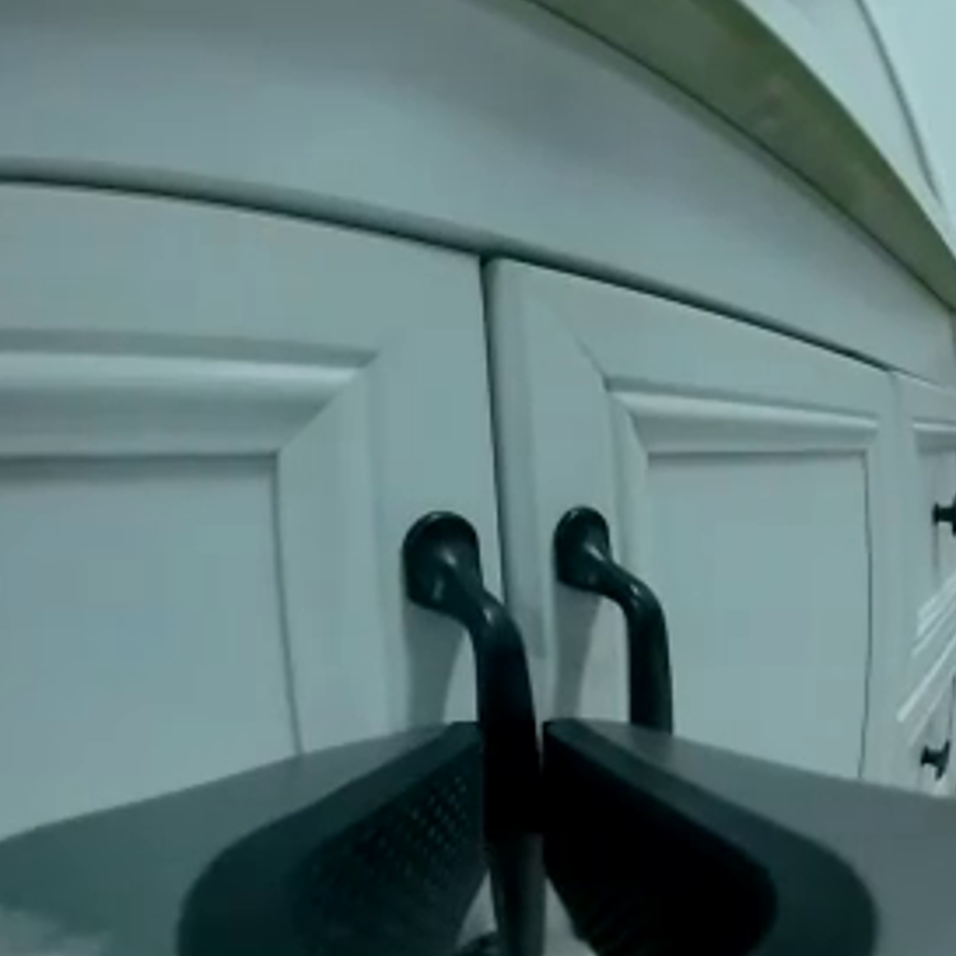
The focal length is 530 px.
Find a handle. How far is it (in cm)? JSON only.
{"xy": [586, 544], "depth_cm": 12.0}
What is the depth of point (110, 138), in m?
0.074
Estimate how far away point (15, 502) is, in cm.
6.6
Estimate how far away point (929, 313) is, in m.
0.386
